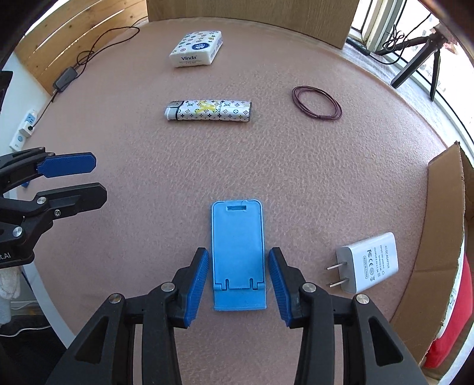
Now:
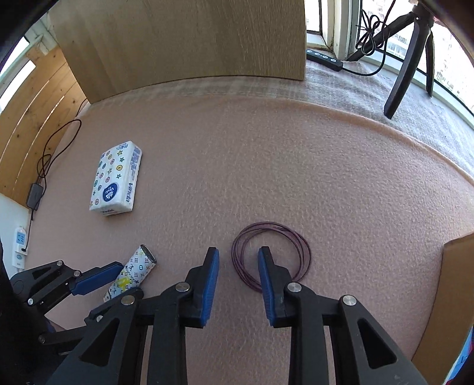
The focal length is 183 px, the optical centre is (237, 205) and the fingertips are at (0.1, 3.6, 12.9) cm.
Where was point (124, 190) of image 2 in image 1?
[212, 49]
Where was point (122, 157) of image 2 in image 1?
[213, 35]
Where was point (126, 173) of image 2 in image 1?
[215, 43]
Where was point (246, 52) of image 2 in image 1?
[310, 20]
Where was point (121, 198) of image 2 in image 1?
[209, 51]
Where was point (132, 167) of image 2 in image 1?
[218, 44]
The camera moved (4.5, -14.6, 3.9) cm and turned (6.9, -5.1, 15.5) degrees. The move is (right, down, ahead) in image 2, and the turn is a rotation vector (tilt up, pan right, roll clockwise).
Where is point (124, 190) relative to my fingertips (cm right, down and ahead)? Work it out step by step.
Same point in image 1: (212, 49)
Lens distortion: too large to triangulate
Estimated depth ≈ 15.2 cm
Right of the camera ≈ -10.9 cm
Down from the camera ≈ -1.5 cm
Offset = (right, down, depth) - fingertips = (-10.9, -1.5, 15.2) - (0.1, 3.6, 12.9) = (-11.0, -5.1, 2.3) cm
Would closing now pinch that exact spot? no
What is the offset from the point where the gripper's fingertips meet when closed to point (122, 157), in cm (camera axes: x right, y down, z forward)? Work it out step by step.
Same point in image 1: (213, 35)
Lens distortion: too large to triangulate
Estimated depth ≈ 15.8 cm
Right of the camera ≈ -12.0 cm
Down from the camera ≈ -5.0 cm
Offset = (right, down, depth) - fingertips = (-12.0, -5.0, 15.8) - (0.1, 3.6, 12.9) = (-12.1, -8.6, 2.9) cm
Would closing now pinch that exact spot? no
